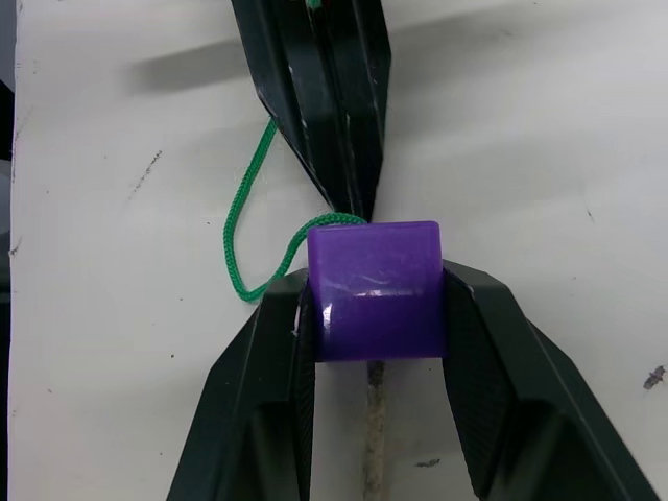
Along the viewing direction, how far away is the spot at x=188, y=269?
About 11.1 cm
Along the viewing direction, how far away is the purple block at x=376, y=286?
About 8.3 cm
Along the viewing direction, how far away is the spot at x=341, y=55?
About 9.2 cm
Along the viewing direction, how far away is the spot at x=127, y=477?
About 9.5 cm
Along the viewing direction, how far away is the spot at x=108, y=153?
About 12.5 cm
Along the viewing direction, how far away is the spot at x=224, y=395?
About 6.1 cm
